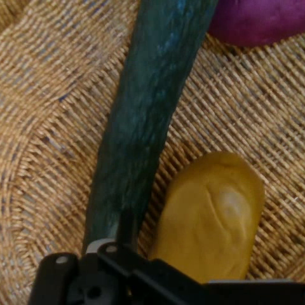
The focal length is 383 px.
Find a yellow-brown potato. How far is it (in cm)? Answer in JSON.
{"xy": [215, 217], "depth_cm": 18.5}
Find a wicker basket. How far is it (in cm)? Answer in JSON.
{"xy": [2, 159], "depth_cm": 25.8}
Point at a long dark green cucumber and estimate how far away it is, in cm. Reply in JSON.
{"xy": [148, 108], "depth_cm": 20.1}
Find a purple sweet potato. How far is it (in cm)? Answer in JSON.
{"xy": [275, 19], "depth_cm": 20.6}
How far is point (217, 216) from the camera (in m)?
0.185
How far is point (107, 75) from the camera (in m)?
0.257
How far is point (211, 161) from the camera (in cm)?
19.9
